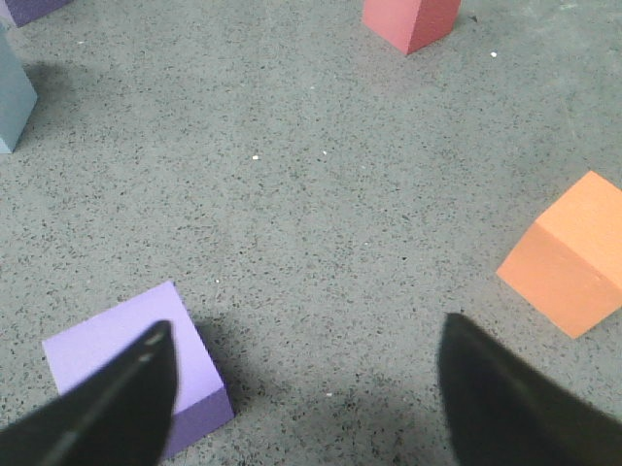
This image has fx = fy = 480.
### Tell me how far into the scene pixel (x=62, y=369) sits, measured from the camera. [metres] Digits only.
0.209

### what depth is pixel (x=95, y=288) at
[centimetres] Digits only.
29.4

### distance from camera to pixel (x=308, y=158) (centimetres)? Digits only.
36.1

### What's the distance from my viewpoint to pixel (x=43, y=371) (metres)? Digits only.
0.266

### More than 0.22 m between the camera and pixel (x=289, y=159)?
yes

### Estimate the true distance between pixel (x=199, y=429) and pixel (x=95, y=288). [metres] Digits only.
0.114

